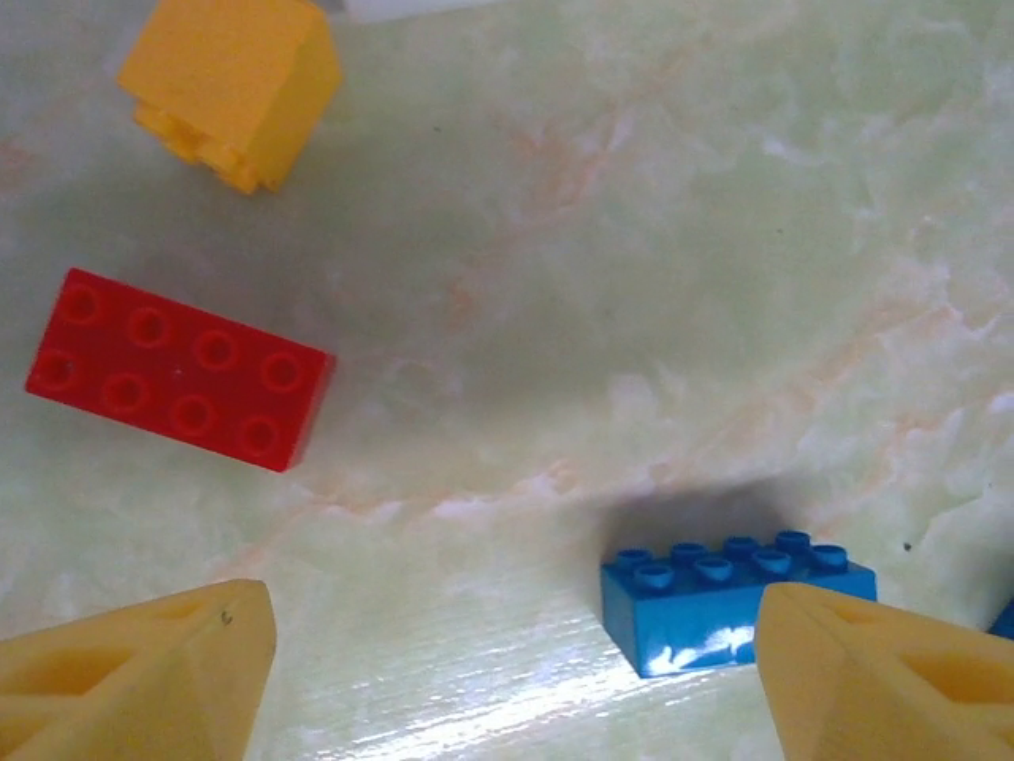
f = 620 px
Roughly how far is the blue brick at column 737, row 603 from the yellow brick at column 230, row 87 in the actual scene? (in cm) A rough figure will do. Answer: 17
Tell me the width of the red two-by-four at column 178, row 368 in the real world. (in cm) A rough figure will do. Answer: 3
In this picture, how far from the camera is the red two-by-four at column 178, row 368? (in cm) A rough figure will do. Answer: 15
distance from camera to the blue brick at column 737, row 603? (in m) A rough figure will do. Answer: 0.15
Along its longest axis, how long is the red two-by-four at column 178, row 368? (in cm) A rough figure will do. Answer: 6
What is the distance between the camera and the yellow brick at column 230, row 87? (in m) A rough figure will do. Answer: 0.14
